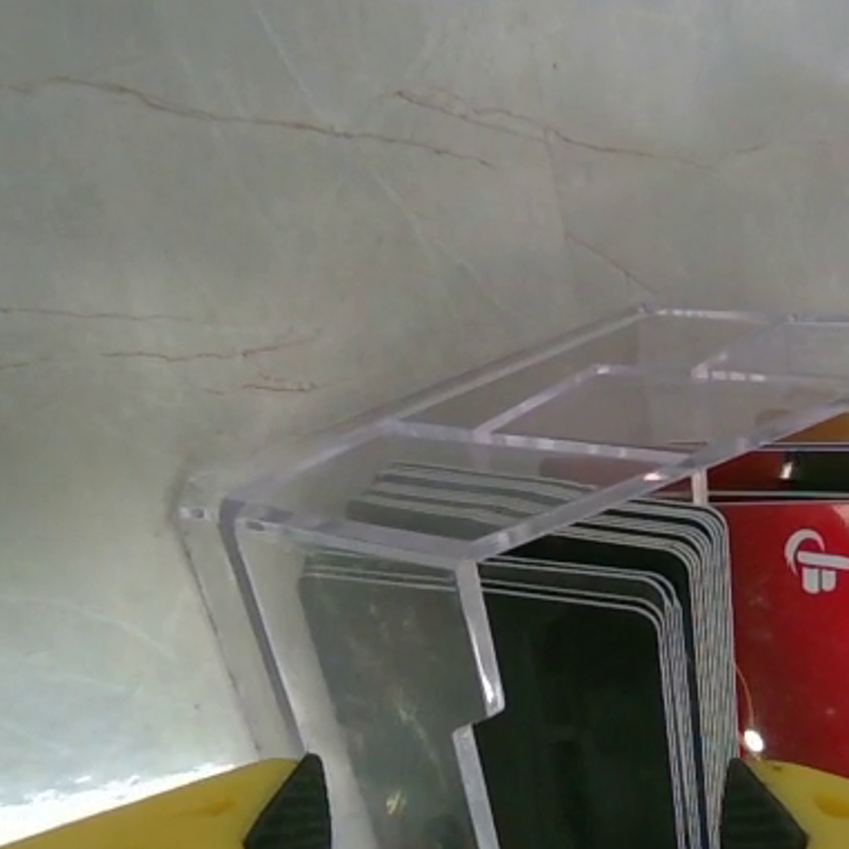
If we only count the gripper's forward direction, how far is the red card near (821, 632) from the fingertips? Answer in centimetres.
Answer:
4.4
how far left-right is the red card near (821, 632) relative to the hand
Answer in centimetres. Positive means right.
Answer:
4.7
